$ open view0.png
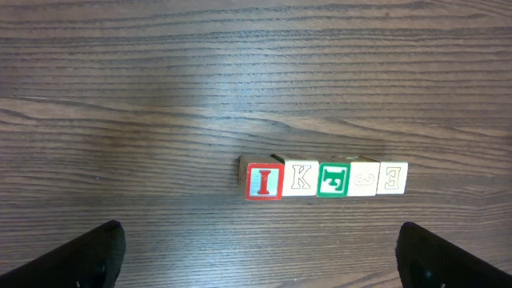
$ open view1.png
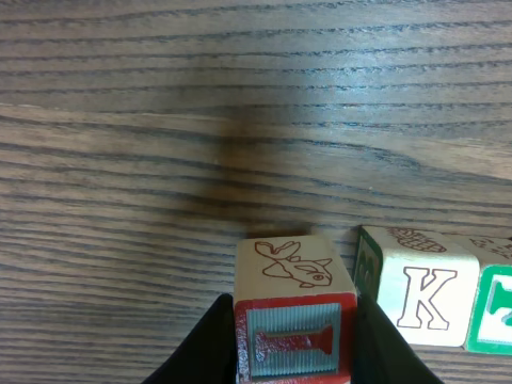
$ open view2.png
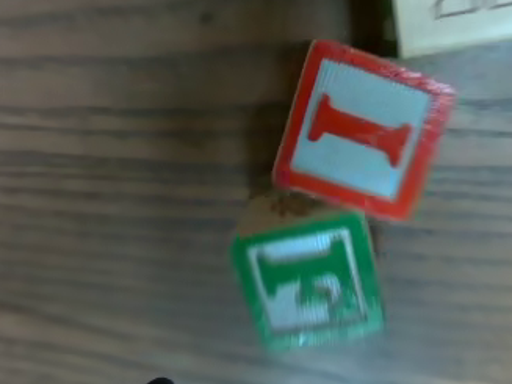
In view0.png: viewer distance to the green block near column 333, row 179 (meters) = 0.218
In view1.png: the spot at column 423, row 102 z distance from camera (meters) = 0.117
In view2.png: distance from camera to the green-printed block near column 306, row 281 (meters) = 0.109
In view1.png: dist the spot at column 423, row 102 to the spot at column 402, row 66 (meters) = 0.014
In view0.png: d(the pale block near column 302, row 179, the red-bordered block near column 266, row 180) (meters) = 0.030
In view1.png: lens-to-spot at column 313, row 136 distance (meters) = 0.121
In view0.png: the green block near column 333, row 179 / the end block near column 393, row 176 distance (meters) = 0.060
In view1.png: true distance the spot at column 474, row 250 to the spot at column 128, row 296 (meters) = 0.125
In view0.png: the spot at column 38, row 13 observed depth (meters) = 0.177
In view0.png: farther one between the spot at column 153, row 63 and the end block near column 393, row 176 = end block near column 393, row 176
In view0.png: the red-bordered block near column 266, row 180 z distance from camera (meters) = 0.203
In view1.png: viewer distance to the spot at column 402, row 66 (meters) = 0.115
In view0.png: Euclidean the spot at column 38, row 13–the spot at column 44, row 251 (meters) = 0.174
